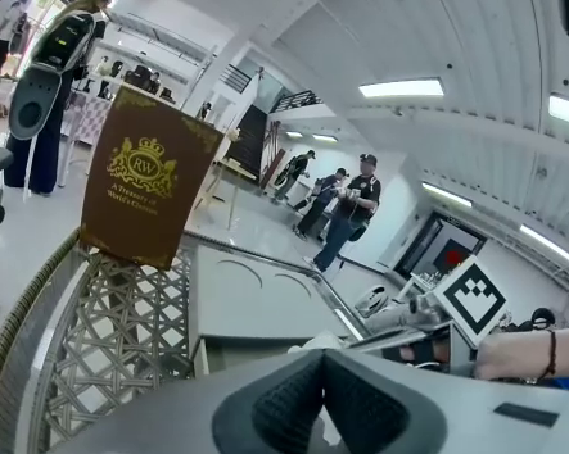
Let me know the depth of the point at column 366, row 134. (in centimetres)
about 381 cm
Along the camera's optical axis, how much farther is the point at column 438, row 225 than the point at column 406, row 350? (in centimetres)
about 422 cm
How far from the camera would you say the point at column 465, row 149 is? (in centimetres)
about 214 cm
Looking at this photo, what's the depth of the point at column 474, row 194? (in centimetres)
about 271 cm
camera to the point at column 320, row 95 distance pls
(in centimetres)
about 333 cm
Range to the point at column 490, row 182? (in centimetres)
about 220 cm
